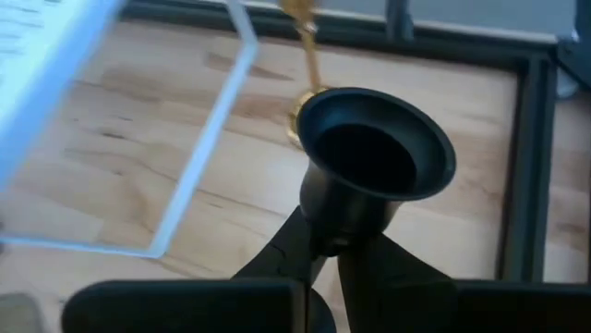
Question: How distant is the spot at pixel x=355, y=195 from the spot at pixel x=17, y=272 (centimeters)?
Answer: 35.0cm.

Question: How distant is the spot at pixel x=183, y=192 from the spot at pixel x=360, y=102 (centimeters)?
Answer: 22.9cm.

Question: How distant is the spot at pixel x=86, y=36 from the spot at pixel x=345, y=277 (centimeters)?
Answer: 16.1cm.

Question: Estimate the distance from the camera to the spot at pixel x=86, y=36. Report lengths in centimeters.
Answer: 14.4cm.

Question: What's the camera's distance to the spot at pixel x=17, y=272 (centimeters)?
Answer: 27.4cm.

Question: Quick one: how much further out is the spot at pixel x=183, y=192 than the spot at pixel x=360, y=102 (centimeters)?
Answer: 18.9cm.

